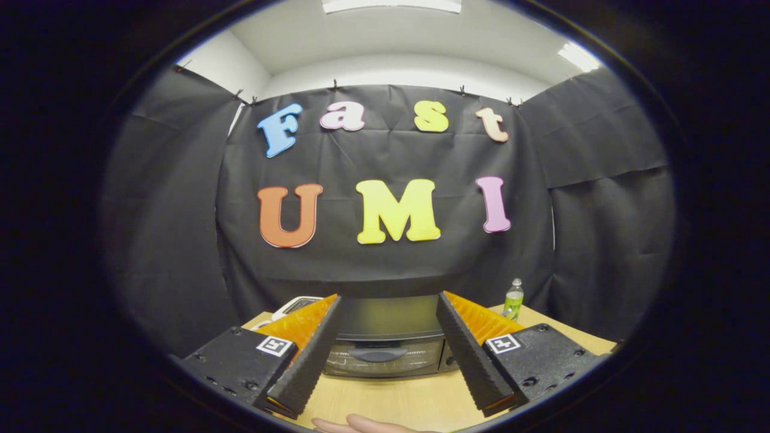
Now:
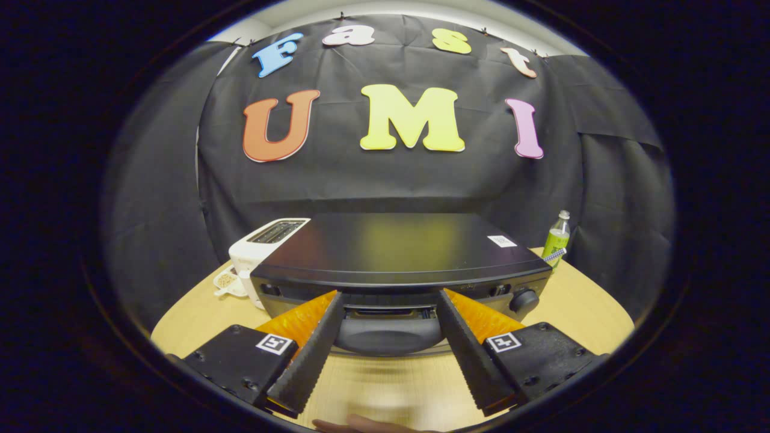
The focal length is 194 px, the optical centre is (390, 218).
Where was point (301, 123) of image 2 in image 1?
[309, 218]
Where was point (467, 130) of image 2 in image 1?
[442, 217]
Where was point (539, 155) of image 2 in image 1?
[506, 227]
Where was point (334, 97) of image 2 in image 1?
[334, 192]
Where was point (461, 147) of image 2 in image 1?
[437, 235]
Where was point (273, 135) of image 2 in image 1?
[286, 225]
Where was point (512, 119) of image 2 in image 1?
[481, 198]
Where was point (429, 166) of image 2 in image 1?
[412, 253]
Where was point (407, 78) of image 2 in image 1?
[393, 171]
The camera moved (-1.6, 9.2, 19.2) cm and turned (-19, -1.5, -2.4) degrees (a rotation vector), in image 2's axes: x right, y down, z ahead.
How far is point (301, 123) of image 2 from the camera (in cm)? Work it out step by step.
Same point in image 1: (309, 218)
Lens distortion: too large to triangulate
Estimated depth ≈ 49.0 cm
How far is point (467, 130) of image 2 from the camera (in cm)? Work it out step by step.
Same point in image 1: (442, 217)
Lens distortion: too large to triangulate
Estimated depth ≈ 53.8 cm
